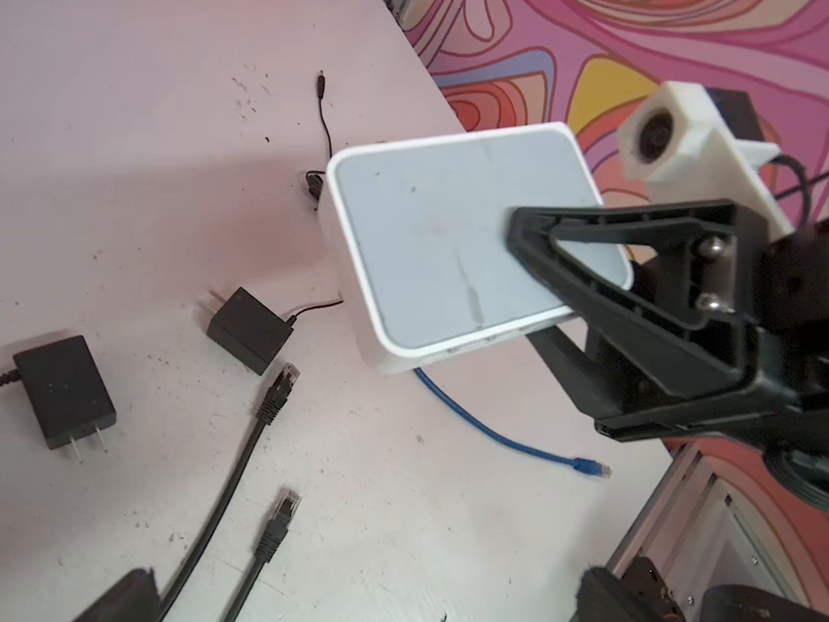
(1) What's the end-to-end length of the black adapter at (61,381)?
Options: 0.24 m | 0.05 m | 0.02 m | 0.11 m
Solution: 0.05 m
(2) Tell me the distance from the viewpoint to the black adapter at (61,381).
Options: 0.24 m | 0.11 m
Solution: 0.24 m
